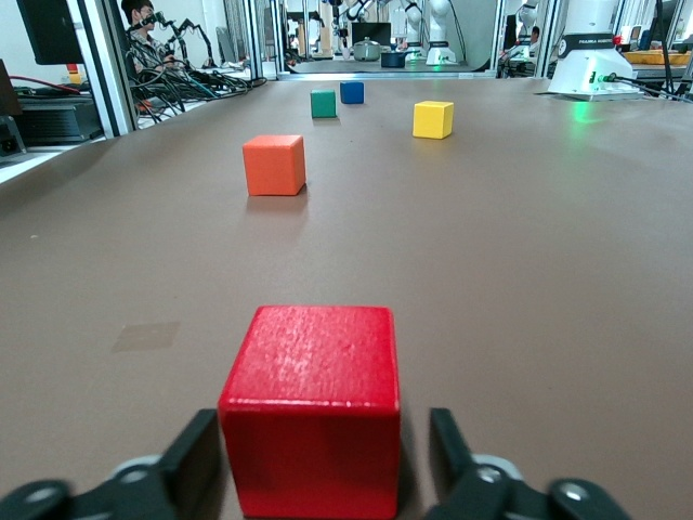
### If y grows downward from the top of the photo, does the orange block at <273, 157> have a bigger y than the red block at <309, 401>? Format: JSON
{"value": "no"}

### If the red block at <309, 401> were put where the orange block at <273, 157> is and the orange block at <273, 157> where the red block at <309, 401> is, would the orange block at <273, 157> be moving away from the camera? Format: JSON
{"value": "no"}

### If the robot must leave behind whichever item appears nearer the top of the photo, which of the orange block at <273, 157> or the red block at <309, 401> does it take? Format: JSON
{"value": "the red block"}

